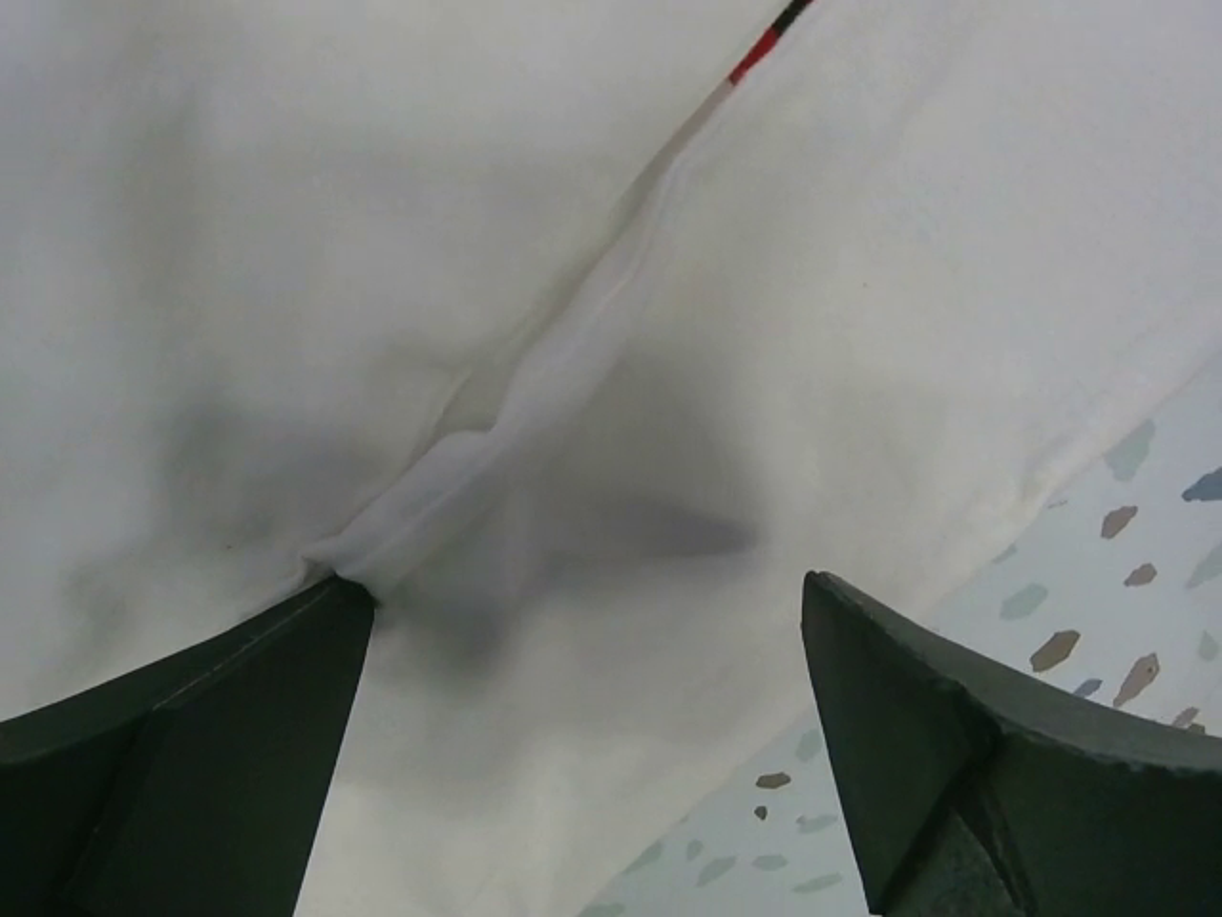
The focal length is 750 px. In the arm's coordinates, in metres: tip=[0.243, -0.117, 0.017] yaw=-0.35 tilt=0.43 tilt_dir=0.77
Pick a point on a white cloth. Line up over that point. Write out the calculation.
White cloth: at (919, 276)
Spot straight below the gripper: (574, 559)
Error right in the image ≈ 0.070 m
Error up in the image ≈ 0.058 m
Image right, in the arm's axes = (cos(yaw), sin(yaw)) = (cos(-0.35), sin(-0.35)) = (0.939, -0.343)
Image up, in the arm's axes = (-sin(yaw), cos(yaw)) = (0.343, 0.939)
Move = error right × image right + error up × image up = 0.070 × (0.939, -0.343) + 0.058 × (0.343, 0.939) = (0.086, 0.030) m
Target = tip + move = (0.243, -0.117) + (0.086, 0.030) = (0.329, -0.087) m
Length of the move = √(0.086² + 0.030²) = 0.091 m
Lined up to begin with (within 0.02 m)? 0.091 ≥ 0.02, so no
